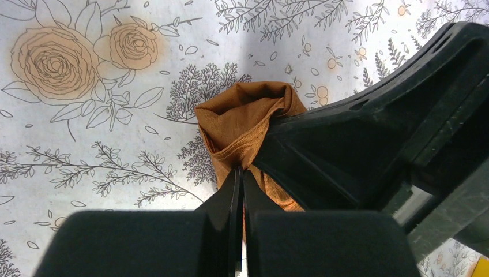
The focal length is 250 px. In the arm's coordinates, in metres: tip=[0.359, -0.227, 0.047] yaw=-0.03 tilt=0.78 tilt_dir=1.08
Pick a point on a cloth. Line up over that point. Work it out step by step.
Cloth: pixel (234, 115)
Spot straight below the gripper: (223, 158)
Offset right in the image ≈ -0.001 m
Offset up in the image ≈ 0.034 m
Image right, in the arm's axes = (cos(yaw), sin(yaw)) = (cos(-0.03), sin(-0.03)) = (1.000, -0.030)
Image up, in the arm's axes = (-sin(yaw), cos(yaw)) = (0.030, 1.000)
Move = offset right × image right + offset up × image up = -0.001 × (1.000, -0.030) + 0.034 × (0.030, 1.000) = (0.000, 0.034) m
New position = tip + move = (0.359, -0.227) + (0.000, 0.034) = (0.359, -0.193) m
Distance to move = √(0.000² + 0.034²) = 0.034 m
Lined up before the move (within 0.02 m)? 0.034 ≥ 0.02, so no
